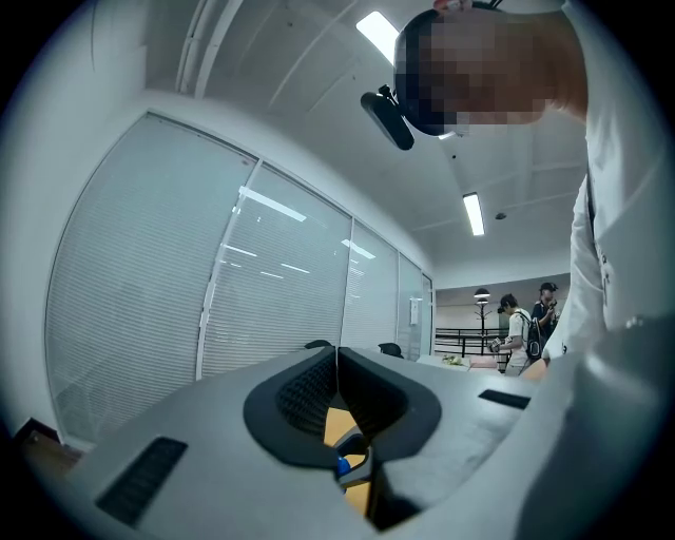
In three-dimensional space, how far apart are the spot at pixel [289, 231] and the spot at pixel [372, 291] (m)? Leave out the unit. 1.19
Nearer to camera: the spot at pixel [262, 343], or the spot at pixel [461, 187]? spot at pixel [262, 343]
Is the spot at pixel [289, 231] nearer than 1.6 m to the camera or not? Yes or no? Yes.
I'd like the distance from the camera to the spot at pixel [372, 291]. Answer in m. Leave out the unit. 1.88
